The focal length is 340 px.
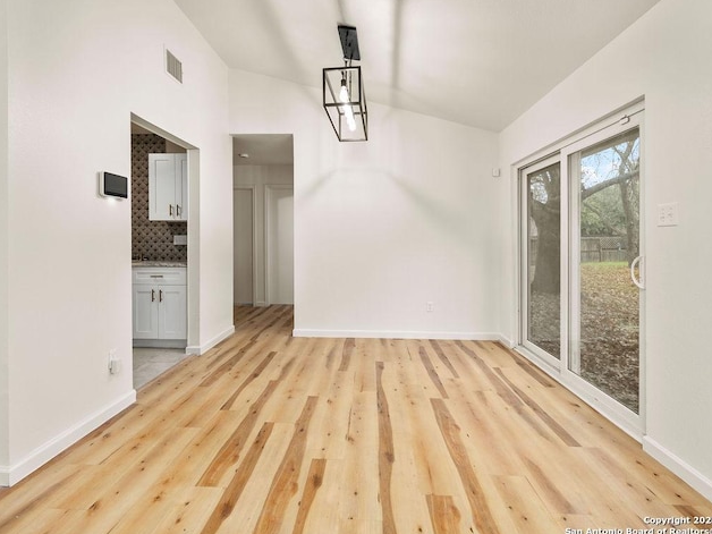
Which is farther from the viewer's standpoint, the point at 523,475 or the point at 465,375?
the point at 465,375

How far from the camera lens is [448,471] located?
1.77 meters

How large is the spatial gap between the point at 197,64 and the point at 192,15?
0.42 metres

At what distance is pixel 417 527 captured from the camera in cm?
140

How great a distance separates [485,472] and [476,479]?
0.08 metres

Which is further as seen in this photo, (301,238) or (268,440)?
(301,238)

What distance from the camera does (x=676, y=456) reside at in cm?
175

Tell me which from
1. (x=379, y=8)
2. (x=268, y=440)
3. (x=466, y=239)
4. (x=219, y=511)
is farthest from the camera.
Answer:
(x=466, y=239)

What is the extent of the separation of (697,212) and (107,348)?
11.5 feet

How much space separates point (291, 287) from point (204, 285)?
295 centimetres

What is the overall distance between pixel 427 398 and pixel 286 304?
444 centimetres

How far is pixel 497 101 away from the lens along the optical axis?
3.37 meters

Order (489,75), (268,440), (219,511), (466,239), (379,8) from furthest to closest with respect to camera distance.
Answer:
1. (466,239)
2. (489,75)
3. (379,8)
4. (268,440)
5. (219,511)

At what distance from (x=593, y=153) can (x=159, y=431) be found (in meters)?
3.61

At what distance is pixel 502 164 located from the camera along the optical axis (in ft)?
13.5

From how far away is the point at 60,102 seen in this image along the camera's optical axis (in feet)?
6.35

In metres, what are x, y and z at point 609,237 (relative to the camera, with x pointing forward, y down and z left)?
(2.42, -0.21, -1.80)

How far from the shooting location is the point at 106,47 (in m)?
2.30

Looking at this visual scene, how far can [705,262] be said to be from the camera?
1.61 m

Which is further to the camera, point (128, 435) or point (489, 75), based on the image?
point (489, 75)

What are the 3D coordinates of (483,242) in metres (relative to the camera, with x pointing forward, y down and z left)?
(4.22, -0.31, -1.57)

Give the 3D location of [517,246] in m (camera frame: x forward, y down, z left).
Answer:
(3.86, -0.23, -1.82)

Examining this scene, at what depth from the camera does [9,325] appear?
1661 millimetres
